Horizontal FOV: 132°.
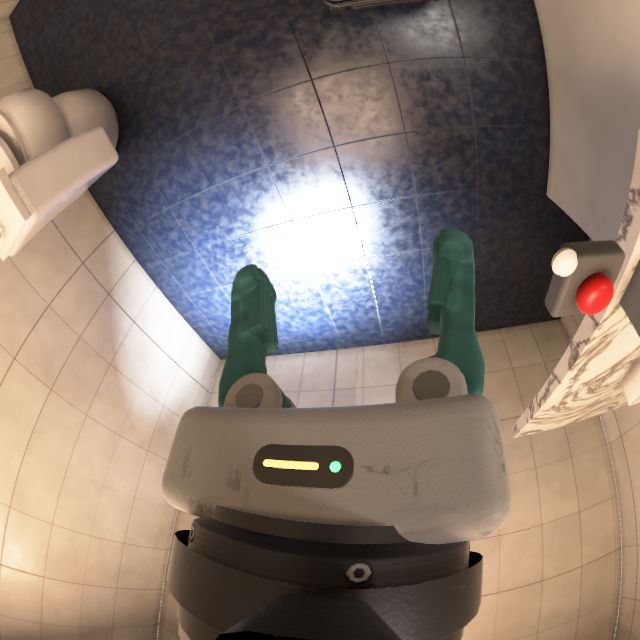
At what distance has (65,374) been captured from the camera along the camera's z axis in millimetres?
972

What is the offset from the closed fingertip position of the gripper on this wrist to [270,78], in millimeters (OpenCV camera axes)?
(-203, -905, 655)

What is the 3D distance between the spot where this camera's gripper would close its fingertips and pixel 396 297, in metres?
1.532

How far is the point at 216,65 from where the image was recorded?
71.8 cm

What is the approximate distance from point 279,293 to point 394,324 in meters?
0.759

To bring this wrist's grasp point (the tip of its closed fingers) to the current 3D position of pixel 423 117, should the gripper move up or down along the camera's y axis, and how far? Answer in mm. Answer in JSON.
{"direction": "up", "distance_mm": 771}

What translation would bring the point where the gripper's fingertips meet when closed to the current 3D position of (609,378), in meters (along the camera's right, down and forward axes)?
(0.873, 0.204, 0.385)

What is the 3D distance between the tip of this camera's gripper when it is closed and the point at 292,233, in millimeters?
1288

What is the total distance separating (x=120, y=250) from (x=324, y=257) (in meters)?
1.285

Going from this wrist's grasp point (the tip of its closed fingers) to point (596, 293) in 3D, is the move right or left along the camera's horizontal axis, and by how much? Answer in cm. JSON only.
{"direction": "right", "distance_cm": 35.4}

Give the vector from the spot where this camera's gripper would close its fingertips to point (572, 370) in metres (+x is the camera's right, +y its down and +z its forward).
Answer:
(0.616, 0.150, 0.362)

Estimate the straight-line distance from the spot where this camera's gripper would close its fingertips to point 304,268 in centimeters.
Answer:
140.3

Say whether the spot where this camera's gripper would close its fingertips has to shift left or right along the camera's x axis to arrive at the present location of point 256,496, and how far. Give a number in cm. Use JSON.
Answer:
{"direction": "left", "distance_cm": 2.4}

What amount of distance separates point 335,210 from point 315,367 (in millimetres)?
1142

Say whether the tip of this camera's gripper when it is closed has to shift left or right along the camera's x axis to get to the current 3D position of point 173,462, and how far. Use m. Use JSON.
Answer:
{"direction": "left", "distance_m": 0.046}

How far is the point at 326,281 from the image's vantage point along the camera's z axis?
5.087ft

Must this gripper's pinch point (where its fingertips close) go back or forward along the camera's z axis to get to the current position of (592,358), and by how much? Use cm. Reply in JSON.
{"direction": "forward", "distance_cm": 32.1}

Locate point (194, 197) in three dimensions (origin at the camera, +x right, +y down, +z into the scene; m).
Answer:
(-0.627, -0.612, 1.200)

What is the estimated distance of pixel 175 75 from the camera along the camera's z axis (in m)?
0.729

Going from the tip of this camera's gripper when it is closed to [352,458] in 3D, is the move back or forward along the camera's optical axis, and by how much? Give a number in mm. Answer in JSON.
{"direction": "back", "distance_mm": 77}
